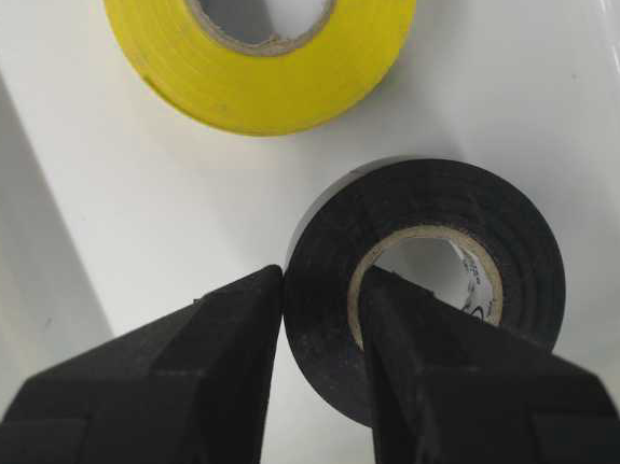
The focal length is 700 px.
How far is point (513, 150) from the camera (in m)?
0.196
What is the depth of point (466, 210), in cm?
15.0
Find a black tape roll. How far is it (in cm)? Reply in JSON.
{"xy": [493, 228], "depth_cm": 15.1}
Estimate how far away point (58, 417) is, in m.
0.080
